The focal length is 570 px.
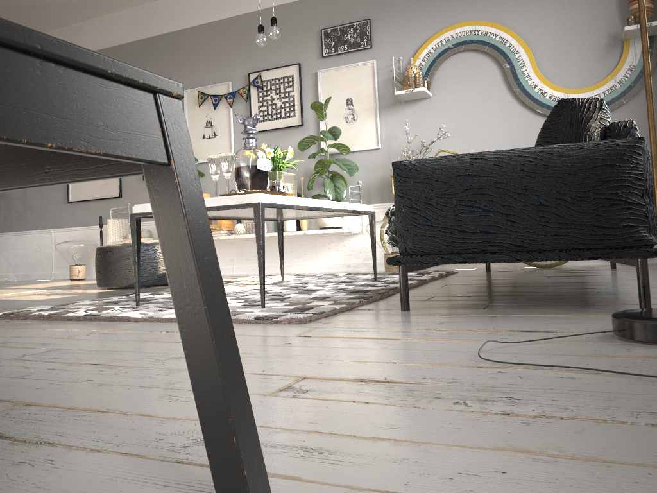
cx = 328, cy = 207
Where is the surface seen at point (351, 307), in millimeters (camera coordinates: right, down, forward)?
(94, 414, 2347)

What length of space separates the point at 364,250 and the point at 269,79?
1.92 metres

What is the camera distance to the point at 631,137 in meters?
2.09

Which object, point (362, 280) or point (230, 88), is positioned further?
point (230, 88)

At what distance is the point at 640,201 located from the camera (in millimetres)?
1871

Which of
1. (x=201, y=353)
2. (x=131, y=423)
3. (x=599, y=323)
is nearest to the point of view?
(x=201, y=353)

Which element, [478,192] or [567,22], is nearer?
[478,192]

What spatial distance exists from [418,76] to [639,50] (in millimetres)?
1656

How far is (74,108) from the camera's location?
0.46 meters

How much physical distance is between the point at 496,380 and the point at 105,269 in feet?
12.6

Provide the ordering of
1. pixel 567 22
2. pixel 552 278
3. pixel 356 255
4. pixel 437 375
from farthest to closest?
pixel 356 255
pixel 567 22
pixel 552 278
pixel 437 375

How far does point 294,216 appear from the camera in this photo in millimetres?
3694

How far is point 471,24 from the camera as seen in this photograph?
4.75m

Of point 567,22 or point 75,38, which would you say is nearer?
point 567,22

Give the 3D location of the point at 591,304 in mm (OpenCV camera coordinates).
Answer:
(984, 362, 2120)

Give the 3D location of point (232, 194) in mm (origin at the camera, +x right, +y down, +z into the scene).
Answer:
(-438, -59, 2590)

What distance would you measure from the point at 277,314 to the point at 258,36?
1888mm

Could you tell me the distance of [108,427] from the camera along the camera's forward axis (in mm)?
931

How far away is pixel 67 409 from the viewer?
1.06m

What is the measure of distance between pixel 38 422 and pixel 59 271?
631cm

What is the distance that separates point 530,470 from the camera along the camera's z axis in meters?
0.68

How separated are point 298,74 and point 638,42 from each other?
9.40 feet

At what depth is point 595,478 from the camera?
65 cm
